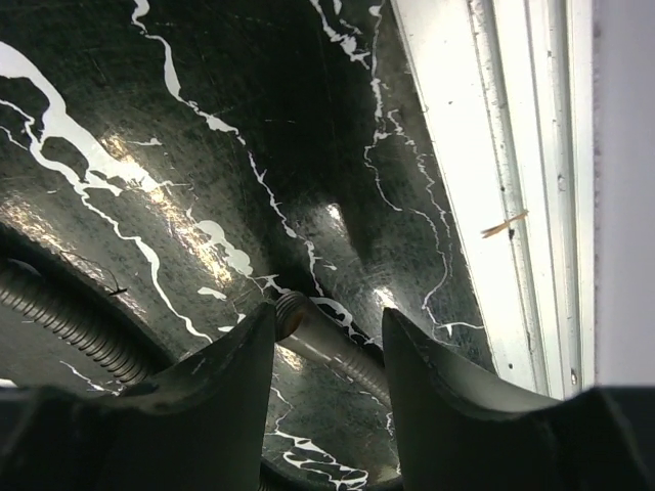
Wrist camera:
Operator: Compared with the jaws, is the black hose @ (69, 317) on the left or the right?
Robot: That's left.
